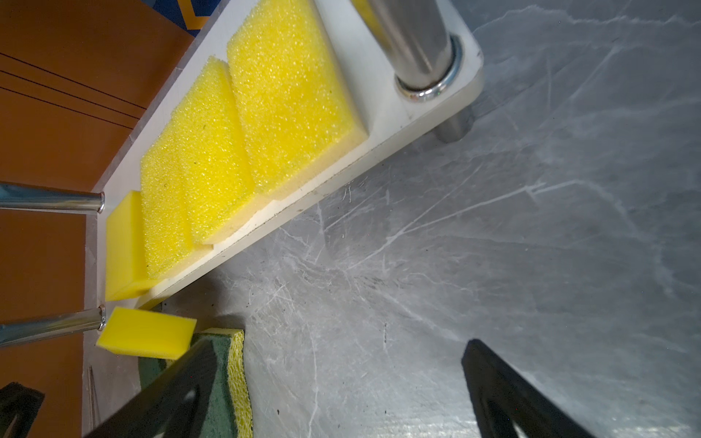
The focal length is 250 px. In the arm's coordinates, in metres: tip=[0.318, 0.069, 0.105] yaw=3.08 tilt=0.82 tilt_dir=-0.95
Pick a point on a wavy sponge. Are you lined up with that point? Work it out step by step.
Wavy sponge: pixel (222, 199)
Where the gripper would land, going straight down: (415, 305)
Gap right in the picture ~ -0.094 m
Gap up in the picture ~ 0.066 m
Picture right, in the arm's axes = (cos(yaw), sin(yaw)) = (cos(3.08), sin(3.08)) = (-0.998, 0.062)
Picture up, in the arm's axes = (-sin(yaw), cos(yaw)) = (-0.062, -0.998)
Move = gap right * picture right + gap up * picture up = -0.094 * (-0.998, 0.062) + 0.066 * (-0.062, -0.998) = (0.090, -0.072) m
Goal = tip + move = (0.318, 0.069) + (0.090, -0.072) = (0.408, -0.003) m
Distance to move = sqrt(0.090**2 + (-0.072)**2) = 0.115 m
Lined up (within 0.02 m)? 0.115 >= 0.02, so no
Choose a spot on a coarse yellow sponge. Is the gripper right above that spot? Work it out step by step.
Coarse yellow sponge: pixel (300, 122)
Where the gripper would land, going straight down: (415, 305)
Gap right in the picture ~ -0.028 m
Gap up in the picture ~ 0.097 m
Picture right, in the arm's axes = (cos(yaw), sin(yaw)) = (cos(3.08), sin(3.08)) = (-0.998, 0.062)
Picture up, in the arm's axes = (-sin(yaw), cos(yaw)) = (-0.062, -0.998)
Move = gap right * picture right + gap up * picture up = -0.028 * (-0.998, 0.062) + 0.097 * (-0.062, -0.998) = (0.022, -0.099) m
Goal = tip + move = (0.318, 0.069) + (0.022, -0.099) = (0.340, -0.030) m
Distance to move = sqrt(0.022**2 + (-0.099)**2) = 0.101 m
Lined up (within 0.02 m)? 0.101 >= 0.02, so no
